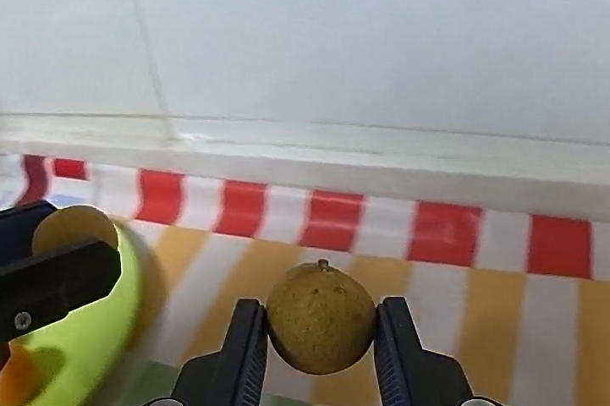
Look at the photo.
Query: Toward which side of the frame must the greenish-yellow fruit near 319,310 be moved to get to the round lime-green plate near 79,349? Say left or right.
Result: Left.
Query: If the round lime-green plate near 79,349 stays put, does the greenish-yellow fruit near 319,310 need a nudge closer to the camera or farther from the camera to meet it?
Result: Farther.
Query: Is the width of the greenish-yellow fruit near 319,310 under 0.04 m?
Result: Yes.
